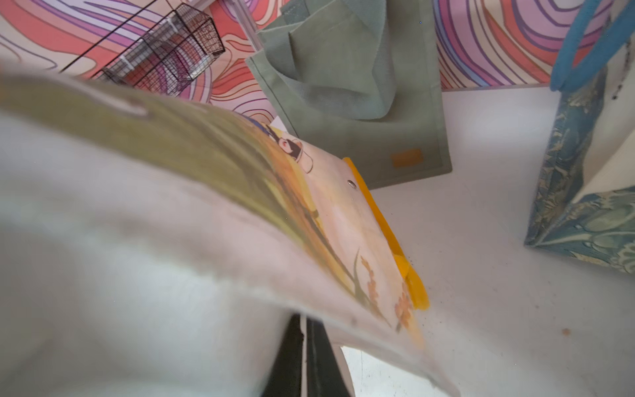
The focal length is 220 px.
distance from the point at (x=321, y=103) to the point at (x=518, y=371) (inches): 15.3
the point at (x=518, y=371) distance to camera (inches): 9.1
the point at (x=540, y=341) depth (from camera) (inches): 9.3
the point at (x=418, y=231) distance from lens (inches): 14.2
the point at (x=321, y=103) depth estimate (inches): 14.1
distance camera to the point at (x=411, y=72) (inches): 12.2
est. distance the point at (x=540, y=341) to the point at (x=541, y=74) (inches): 18.0
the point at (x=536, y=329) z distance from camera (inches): 9.5
